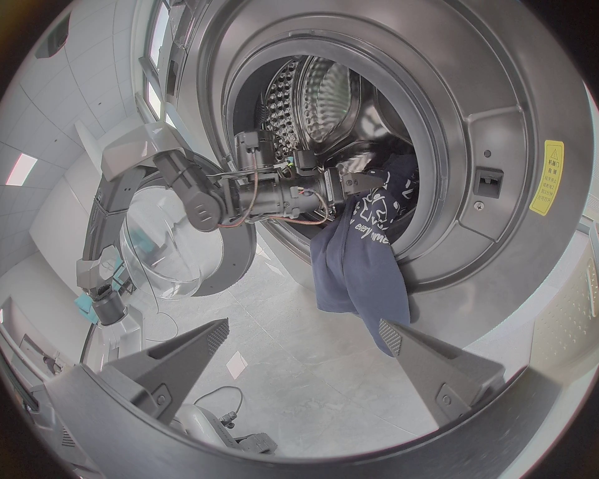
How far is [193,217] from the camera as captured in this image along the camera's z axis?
179 millimetres

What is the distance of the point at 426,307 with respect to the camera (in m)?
0.204

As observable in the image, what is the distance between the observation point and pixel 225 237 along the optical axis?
36.9 cm

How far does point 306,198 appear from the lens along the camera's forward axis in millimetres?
211

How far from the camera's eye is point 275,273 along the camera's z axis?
2.612 feet

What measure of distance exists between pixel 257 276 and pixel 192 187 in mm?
722

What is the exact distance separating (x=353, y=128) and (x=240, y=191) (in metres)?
0.339

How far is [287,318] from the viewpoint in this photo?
0.578m

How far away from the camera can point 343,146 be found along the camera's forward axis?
41.5 cm

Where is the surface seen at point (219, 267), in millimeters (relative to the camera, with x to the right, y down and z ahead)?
(-220, 78, 410)

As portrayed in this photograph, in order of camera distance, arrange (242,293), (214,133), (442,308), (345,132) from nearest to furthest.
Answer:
(442,308) → (214,133) → (345,132) → (242,293)

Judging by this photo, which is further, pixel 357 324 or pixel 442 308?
pixel 357 324

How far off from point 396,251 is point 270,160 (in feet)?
0.642

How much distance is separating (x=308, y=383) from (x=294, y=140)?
744mm

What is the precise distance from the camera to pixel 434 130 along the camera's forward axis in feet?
0.251

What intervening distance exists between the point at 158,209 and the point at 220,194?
0.232 metres

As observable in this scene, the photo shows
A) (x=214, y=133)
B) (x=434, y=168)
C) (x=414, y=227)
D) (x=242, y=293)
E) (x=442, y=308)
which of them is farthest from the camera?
(x=242, y=293)

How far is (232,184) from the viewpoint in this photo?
0.188m

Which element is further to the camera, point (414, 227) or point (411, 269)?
point (411, 269)

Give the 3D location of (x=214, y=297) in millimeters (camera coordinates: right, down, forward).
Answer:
(-508, 351, 851)

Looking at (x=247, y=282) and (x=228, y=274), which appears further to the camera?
(x=247, y=282)

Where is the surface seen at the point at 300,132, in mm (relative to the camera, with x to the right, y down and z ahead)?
(0, -331, 451)

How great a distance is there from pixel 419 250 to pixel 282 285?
0.630 meters
